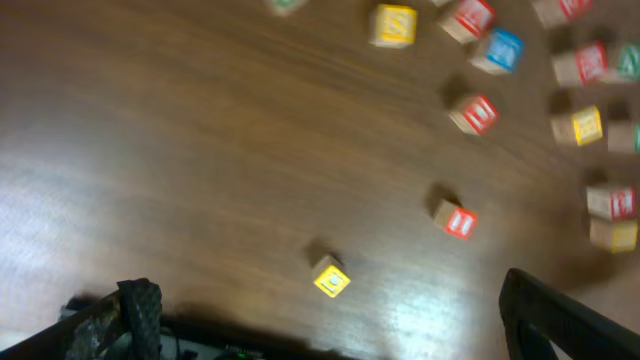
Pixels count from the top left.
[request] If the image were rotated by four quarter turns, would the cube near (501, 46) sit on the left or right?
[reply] Right
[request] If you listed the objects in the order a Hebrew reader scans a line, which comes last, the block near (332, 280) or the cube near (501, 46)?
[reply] The block
